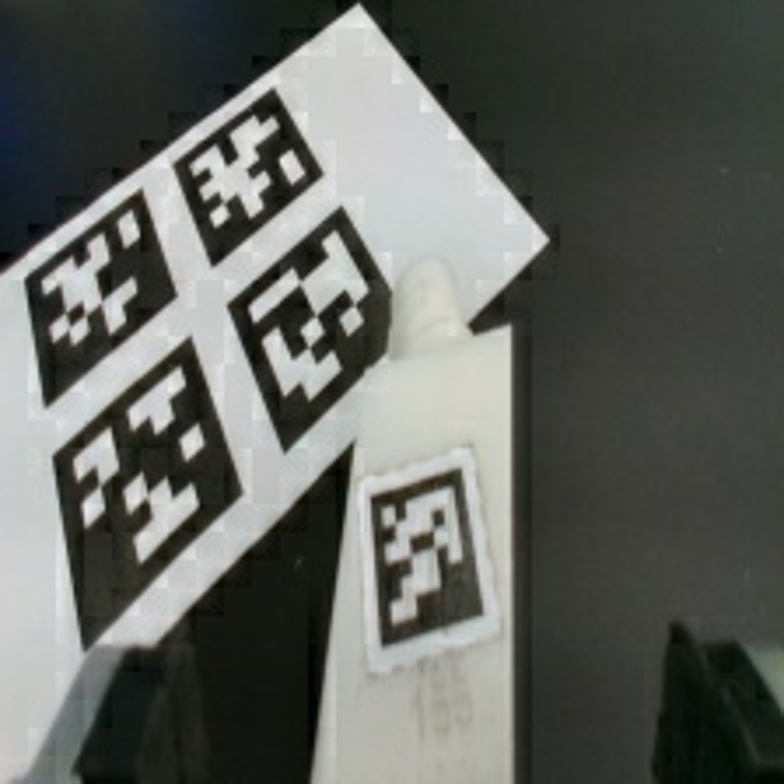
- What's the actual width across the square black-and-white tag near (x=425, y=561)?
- ~0.023 m
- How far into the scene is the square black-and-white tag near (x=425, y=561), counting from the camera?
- ~0.108 m
